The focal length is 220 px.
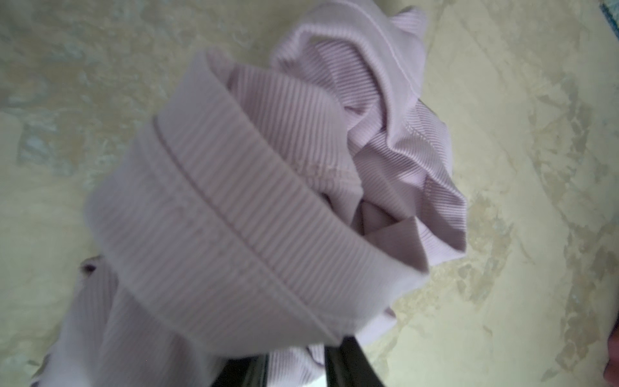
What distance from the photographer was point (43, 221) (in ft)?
0.333

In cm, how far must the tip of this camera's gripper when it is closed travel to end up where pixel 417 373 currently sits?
16.6

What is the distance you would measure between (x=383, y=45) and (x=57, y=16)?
146 mm

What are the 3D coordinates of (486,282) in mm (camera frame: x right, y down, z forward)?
(173, 82, 200)

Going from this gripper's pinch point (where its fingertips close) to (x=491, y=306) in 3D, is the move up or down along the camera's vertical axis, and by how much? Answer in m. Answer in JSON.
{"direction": "down", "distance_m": 0.054}

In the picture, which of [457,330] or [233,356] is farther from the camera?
[457,330]

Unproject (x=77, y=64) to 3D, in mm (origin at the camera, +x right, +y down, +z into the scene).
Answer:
(-103, -54, 101)

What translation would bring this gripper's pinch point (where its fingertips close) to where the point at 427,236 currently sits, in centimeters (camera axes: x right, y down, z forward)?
(6.5, -2.8, 1.3)

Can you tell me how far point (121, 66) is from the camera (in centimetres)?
10.6

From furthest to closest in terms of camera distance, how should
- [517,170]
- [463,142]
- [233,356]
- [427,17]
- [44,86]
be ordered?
[517,170] > [463,142] > [427,17] > [44,86] > [233,356]

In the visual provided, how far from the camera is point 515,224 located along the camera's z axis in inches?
8.07

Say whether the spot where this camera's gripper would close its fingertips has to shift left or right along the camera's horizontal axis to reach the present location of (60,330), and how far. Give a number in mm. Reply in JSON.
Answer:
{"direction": "left", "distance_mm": 117}

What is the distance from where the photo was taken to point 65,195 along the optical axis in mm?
103

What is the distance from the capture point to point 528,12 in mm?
186

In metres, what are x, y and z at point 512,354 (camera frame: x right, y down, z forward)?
(0.218, 0.159, 0.221)

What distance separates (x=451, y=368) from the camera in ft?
0.643

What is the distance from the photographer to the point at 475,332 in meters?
0.201

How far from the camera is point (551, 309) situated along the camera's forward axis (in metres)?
0.235

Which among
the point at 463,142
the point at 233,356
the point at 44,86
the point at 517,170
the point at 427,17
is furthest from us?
the point at 517,170

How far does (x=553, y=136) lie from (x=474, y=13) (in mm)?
142

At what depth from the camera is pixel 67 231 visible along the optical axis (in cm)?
10.5

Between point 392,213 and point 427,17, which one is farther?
point 427,17

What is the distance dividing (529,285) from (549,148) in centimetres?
12.9

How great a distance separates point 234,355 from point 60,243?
108 millimetres

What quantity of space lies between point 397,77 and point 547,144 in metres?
0.224

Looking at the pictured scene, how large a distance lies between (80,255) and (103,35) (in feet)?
0.329

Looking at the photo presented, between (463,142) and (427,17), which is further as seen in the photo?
(463,142)
